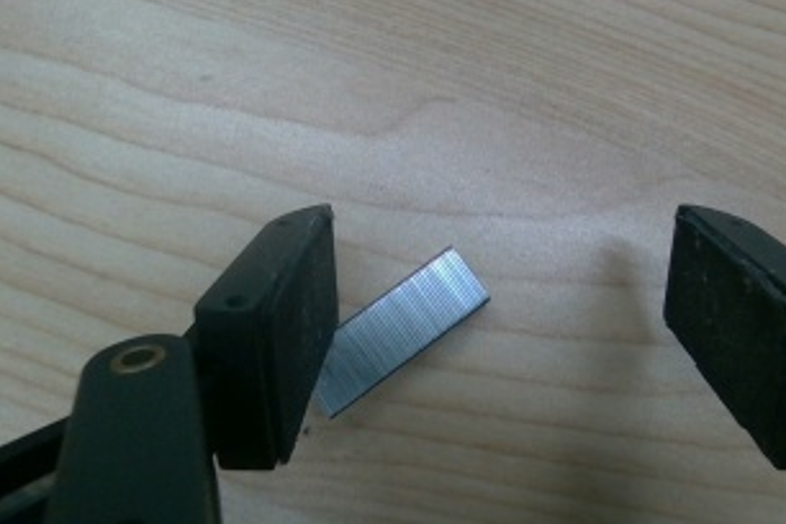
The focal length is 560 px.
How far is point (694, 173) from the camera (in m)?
0.120
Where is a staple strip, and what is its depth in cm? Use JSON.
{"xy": [404, 324], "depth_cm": 10.2}
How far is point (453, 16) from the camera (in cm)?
12.4
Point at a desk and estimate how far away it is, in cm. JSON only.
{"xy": [558, 62], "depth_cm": 12.3}
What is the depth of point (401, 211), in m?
0.114
